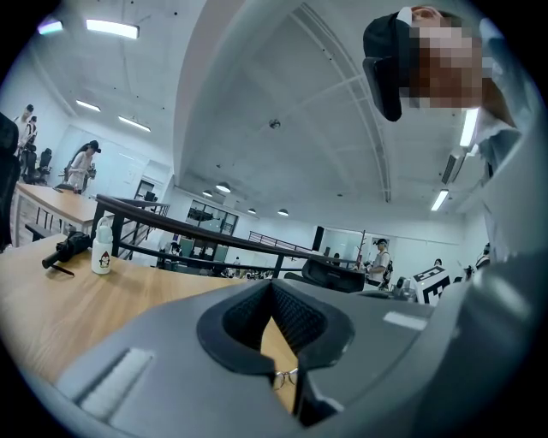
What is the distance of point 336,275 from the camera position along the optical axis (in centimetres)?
50.6

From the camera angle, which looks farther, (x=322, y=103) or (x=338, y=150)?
(x=338, y=150)

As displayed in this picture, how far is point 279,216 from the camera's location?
603.0 centimetres

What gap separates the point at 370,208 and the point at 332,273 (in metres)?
5.07

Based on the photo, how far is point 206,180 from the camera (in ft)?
19.32

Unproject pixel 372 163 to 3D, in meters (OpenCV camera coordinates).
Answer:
(2.779, -1.354, 2.786)

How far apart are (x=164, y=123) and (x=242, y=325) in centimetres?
514.9

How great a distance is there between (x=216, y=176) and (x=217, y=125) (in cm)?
322.2

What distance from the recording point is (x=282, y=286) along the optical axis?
0.09 metres

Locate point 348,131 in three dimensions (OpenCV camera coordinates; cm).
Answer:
(170.8, -178.6, 223.0)

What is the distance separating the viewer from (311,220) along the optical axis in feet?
17.34

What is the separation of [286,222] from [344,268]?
17.585ft

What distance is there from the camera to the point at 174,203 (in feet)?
16.32

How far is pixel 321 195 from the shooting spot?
17.263ft

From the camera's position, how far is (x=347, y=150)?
2734 millimetres

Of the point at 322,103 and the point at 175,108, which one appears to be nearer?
the point at 175,108

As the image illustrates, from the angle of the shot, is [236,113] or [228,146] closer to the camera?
[236,113]
